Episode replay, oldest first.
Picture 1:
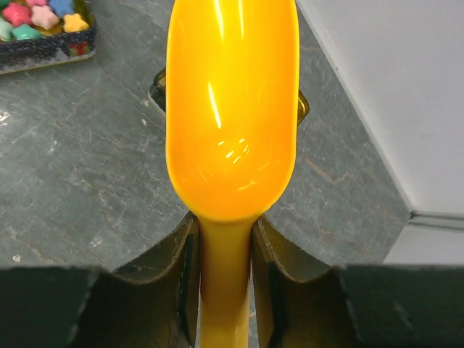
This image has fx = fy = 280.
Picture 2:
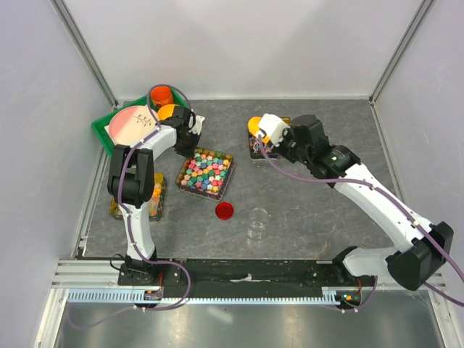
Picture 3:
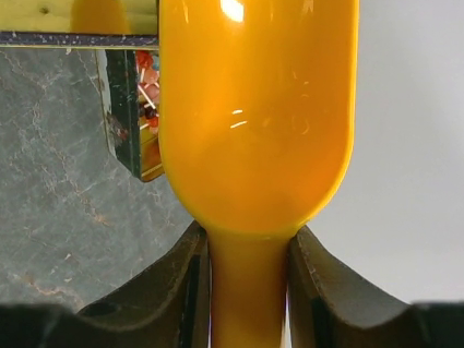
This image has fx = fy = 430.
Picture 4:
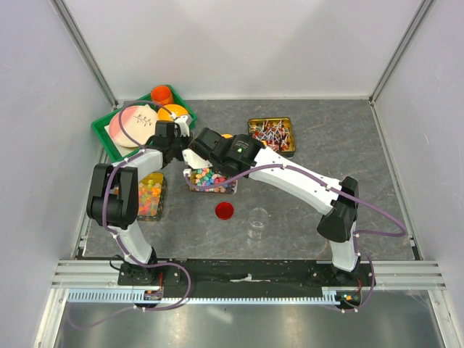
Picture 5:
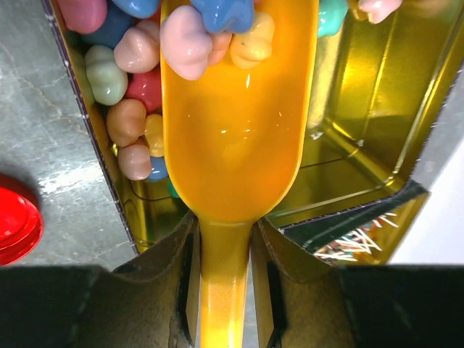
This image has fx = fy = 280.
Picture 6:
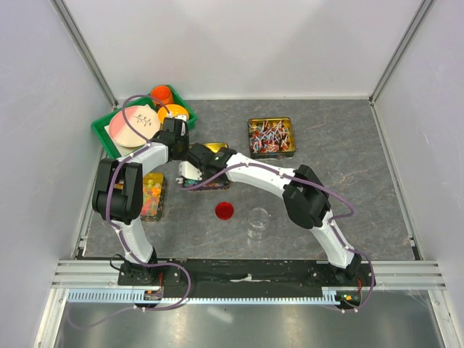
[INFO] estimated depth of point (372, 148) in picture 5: 0.199 m
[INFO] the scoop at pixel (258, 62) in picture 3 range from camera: 0.109 m
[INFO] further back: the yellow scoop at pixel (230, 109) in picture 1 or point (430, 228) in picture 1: Point (430, 228) in picture 1
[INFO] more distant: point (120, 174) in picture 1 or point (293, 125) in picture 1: Point (120, 174) in picture 1
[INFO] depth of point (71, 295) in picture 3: 0.574 m
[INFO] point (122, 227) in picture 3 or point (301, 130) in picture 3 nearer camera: Point (301, 130) in picture 3
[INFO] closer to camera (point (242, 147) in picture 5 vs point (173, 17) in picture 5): Point (173, 17) in picture 5
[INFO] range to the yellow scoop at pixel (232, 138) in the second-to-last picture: 0.128 m
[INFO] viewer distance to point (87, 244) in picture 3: 0.535 m
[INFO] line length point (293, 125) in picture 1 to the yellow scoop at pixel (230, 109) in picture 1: 0.028 m
